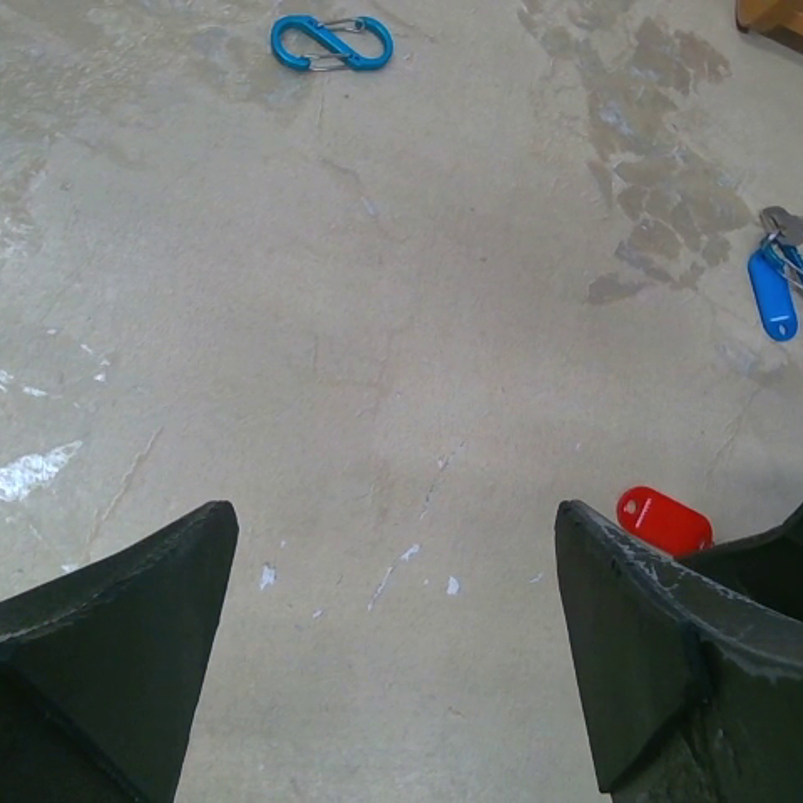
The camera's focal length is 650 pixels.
Prompt: 4cm forward along the gripper axis — would that still leave it short of the red-tagged key seen at column 668, row 526?
A. Yes B. No
Response: A. Yes

Prompt: 50cm forward along the gripper axis — would that still leave it short of the blue S-shaped clip seen at column 342, row 57?
A. No B. Yes
Response: A. No

Prompt: Does the blue S-shaped clip seen at column 342, row 57 lie left or right of the jaws?
A. left B. right
Response: A. left

Prompt: The gripper needs to line up with the red-tagged key seen at column 668, row 526; what side-to-side move does that take?
A. 11.4cm to the left B. 11.4cm to the right
Response: B. 11.4cm to the right

